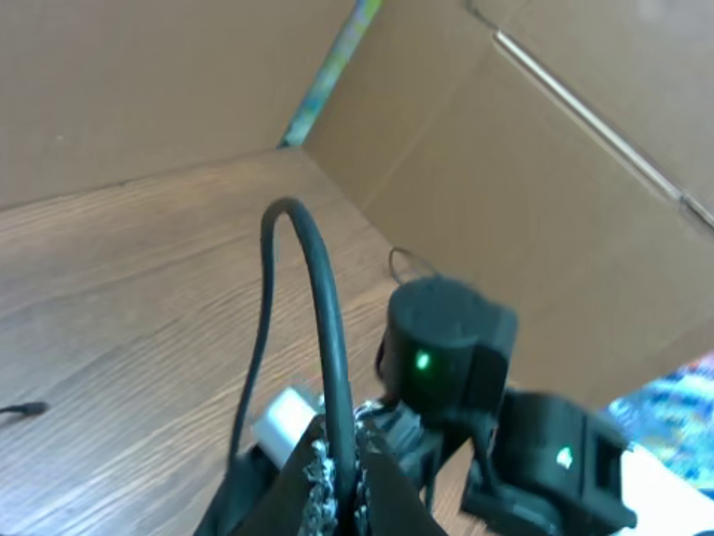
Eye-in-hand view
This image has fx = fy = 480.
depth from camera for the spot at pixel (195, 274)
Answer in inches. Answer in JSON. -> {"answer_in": 29.3}
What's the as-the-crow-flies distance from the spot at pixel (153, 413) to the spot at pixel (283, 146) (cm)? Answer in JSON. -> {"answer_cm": 66.9}
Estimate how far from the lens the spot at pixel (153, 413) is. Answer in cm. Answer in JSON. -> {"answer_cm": 58.7}
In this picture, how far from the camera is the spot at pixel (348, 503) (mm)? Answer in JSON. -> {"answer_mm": 78}
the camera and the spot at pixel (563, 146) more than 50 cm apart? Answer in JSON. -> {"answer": true}
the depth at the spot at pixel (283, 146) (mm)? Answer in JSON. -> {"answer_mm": 1077}
